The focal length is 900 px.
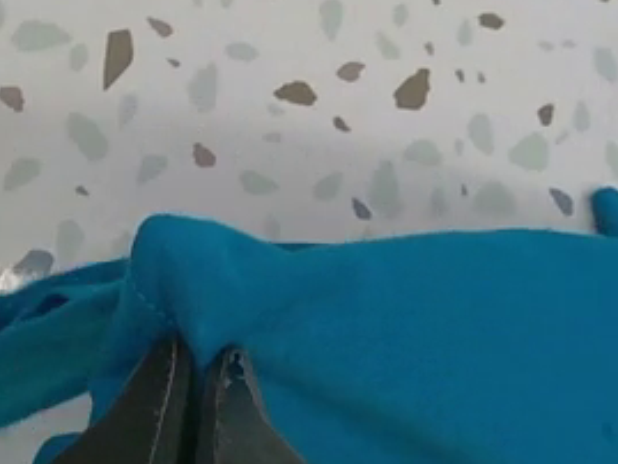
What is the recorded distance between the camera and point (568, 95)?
44.8cm

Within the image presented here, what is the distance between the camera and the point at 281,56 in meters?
0.38

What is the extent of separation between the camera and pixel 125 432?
10.1 cm

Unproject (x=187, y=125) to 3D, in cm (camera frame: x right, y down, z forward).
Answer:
(-5.0, -4.4, 36.2)

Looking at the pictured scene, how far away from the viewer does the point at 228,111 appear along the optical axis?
37.0 centimetres

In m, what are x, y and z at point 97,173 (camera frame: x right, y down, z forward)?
(-0.082, -0.023, 0.343)

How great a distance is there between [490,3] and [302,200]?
5.72 inches

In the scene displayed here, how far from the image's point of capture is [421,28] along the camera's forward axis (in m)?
0.42

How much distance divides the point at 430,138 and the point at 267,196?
86 mm

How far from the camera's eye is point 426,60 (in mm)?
415

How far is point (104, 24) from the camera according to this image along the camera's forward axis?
0.35 metres

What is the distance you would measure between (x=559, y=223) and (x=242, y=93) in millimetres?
166

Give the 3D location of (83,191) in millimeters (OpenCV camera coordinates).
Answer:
(-87, -16, 340)

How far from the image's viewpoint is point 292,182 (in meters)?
0.38

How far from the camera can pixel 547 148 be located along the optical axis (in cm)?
43.7
